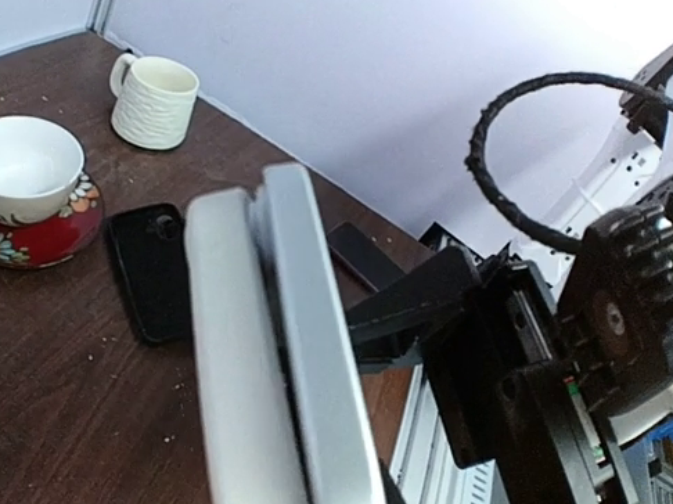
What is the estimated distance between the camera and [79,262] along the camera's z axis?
38.3 centimetres

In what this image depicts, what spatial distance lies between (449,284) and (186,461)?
0.868ft

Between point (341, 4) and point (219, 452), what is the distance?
672 millimetres

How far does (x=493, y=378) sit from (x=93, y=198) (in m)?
0.410

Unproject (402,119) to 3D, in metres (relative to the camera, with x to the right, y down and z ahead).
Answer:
(0.100, -0.198, 0.679)

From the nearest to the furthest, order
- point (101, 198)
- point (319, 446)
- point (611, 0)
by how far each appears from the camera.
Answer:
point (319, 446), point (101, 198), point (611, 0)

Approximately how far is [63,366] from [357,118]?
1.784 feet

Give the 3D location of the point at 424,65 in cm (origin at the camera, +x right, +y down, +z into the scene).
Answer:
(12.9, -26.6, 62.8)

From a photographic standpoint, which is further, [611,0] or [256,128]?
[256,128]

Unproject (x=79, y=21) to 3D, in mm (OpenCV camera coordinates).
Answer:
(-449, -407, 665)

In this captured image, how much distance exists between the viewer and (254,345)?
2.93 inches

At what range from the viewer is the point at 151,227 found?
0.440 meters

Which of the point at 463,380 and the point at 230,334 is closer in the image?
the point at 230,334

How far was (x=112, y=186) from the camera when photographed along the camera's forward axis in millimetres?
466

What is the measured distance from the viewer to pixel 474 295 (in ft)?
0.535

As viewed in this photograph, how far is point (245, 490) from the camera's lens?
0.061 meters

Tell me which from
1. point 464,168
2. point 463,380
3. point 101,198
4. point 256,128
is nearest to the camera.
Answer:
point 463,380

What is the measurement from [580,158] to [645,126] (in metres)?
0.247

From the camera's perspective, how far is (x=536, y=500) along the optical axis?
124mm

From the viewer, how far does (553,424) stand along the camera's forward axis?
0.124 m

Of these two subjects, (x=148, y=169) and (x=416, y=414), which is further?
(x=148, y=169)

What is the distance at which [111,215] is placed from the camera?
1.445ft

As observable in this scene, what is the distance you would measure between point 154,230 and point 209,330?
0.398 meters
